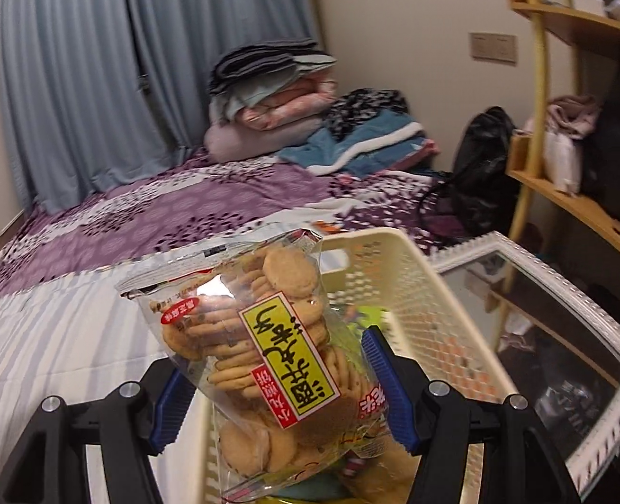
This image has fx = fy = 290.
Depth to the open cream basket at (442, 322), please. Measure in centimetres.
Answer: Around 21.6 centimetres
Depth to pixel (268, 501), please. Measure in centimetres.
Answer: Around 14.3 centimetres
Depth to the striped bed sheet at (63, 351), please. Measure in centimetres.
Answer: Around 31.6 centimetres
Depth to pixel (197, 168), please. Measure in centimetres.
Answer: Around 124.5 centimetres
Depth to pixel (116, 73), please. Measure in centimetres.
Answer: Around 100.1 centimetres
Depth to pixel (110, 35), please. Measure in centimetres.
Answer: Around 87.5 centimetres
